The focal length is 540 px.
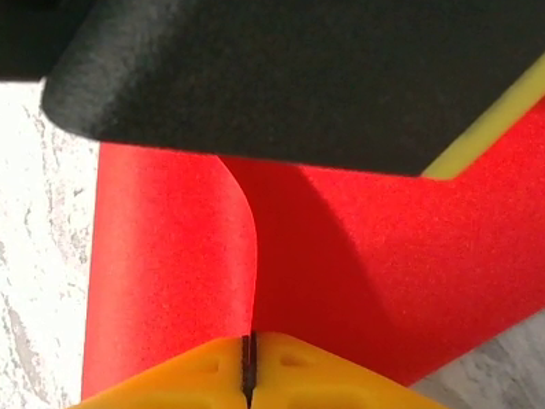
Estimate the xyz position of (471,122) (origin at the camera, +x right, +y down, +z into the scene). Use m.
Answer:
(0.019, -0.008, 0.051)

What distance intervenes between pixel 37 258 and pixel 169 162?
48 mm

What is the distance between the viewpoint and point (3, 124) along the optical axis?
0.436ft

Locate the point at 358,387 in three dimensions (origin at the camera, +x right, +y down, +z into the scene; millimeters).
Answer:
(11, 24, 73)

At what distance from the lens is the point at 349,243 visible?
0.095 metres

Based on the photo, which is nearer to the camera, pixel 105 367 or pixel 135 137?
pixel 135 137

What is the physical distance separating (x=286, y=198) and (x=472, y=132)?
0.050 meters

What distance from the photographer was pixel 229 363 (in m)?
0.080

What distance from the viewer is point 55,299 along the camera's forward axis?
129 millimetres

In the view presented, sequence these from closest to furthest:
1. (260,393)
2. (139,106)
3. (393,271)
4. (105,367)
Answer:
(139,106)
(260,393)
(393,271)
(105,367)

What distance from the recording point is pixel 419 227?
9.1 centimetres

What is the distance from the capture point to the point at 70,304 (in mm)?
127

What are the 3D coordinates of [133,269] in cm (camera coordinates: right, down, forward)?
(-2.9, 1.4, 11.3)

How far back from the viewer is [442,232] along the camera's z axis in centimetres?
8.9

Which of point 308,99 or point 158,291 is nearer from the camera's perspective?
point 308,99

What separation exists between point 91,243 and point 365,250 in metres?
0.064

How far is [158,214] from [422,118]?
7.2 cm

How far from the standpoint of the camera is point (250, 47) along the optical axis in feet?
0.131

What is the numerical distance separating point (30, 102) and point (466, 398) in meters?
0.114

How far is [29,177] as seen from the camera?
13.0 cm

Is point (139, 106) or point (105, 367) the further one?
point (105, 367)

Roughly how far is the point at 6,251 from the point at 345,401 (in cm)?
10.0

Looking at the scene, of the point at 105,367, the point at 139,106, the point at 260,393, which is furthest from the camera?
the point at 105,367
